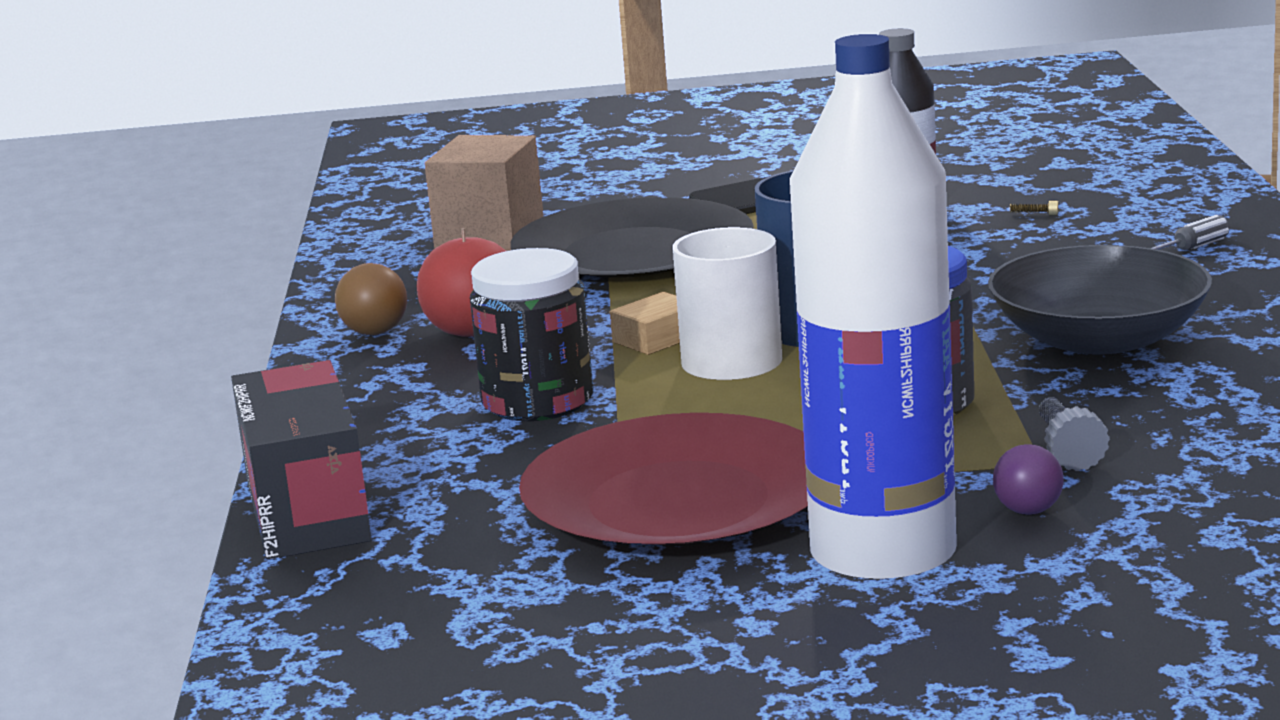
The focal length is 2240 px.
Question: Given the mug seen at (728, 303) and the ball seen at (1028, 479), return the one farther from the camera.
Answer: The mug.

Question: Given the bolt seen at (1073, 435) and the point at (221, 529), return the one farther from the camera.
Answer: The point at (221, 529).

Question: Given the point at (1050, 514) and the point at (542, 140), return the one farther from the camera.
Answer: The point at (542, 140).

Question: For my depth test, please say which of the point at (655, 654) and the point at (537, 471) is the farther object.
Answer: The point at (537, 471).

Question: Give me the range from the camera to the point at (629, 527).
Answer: About 139 centimetres.

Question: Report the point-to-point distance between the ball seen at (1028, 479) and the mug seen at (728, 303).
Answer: About 32 centimetres.

